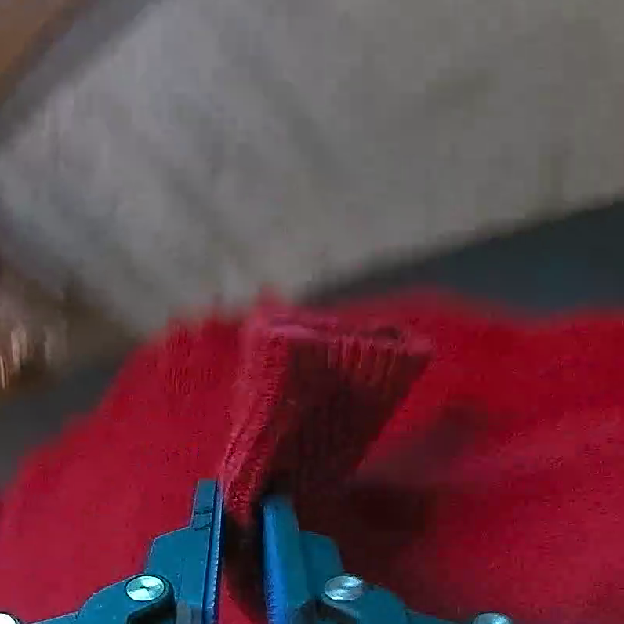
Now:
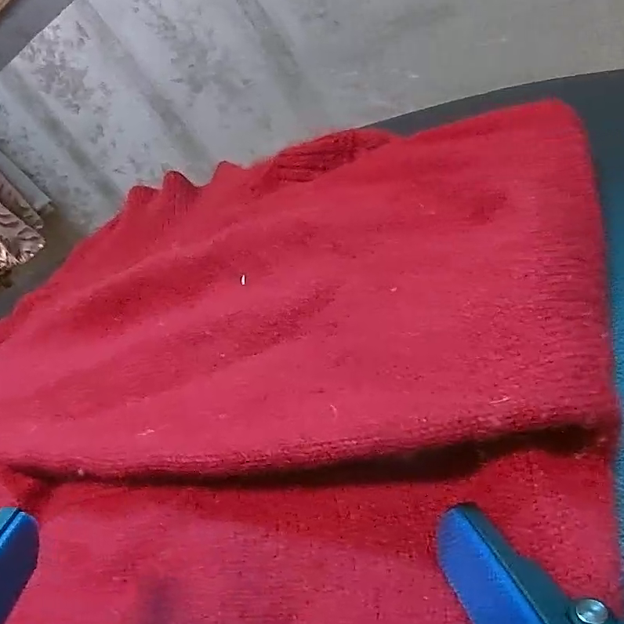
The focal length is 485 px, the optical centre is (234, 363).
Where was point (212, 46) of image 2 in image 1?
[232, 126]
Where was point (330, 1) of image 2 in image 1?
[359, 78]
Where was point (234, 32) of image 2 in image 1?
[257, 111]
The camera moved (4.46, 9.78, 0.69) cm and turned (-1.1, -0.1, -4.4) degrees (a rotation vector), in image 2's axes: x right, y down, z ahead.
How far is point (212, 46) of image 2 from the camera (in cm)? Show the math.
Match in image 1: (232, 126)
Lens distortion: too large to triangulate
Estimated depth ≈ 47.0 cm
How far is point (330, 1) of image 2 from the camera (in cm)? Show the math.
Match in image 1: (359, 78)
Lens distortion: too large to triangulate
Estimated depth ≈ 39.0 cm
